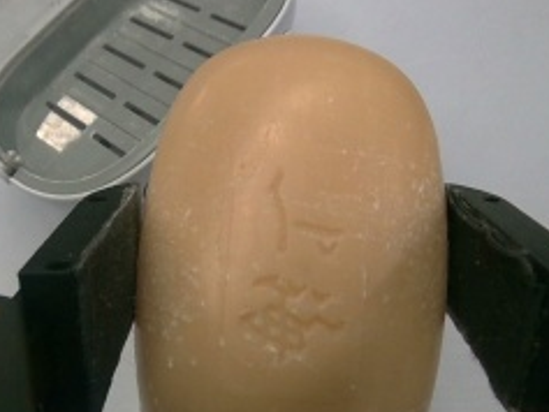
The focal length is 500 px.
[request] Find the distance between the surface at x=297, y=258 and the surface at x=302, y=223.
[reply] approx. 0.2 inches
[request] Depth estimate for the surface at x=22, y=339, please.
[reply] approx. 2.5 inches
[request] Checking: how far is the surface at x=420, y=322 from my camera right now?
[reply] approx. 3.3 inches
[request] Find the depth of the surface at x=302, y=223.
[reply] approx. 3.1 inches
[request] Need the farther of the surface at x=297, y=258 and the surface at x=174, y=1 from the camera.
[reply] the surface at x=174, y=1
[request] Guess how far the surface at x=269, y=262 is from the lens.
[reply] approx. 3.0 inches
